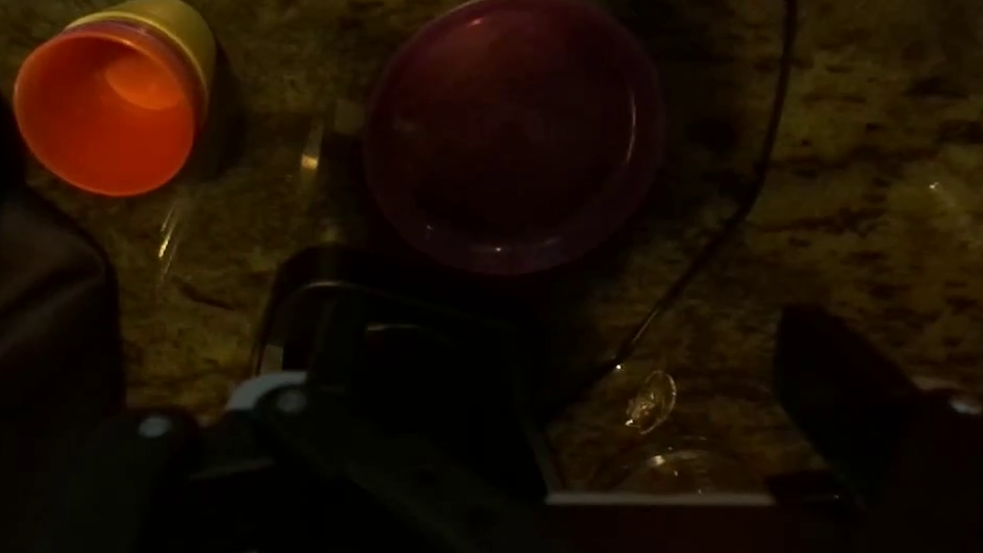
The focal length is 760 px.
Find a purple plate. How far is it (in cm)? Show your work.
Position in the image: (517, 131)
Opposite edges: (364, 162), (661, 106)
Size in pixels = √((661 - 364)² + (162 - 106)²) = 302 px
Real size ≈ 19.0 cm
Distance = focal length × real size / size in pixels = 760 × 19.0 / 302 = 47.8 cm
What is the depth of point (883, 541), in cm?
7.9
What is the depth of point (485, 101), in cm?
47.8
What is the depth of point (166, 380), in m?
0.587
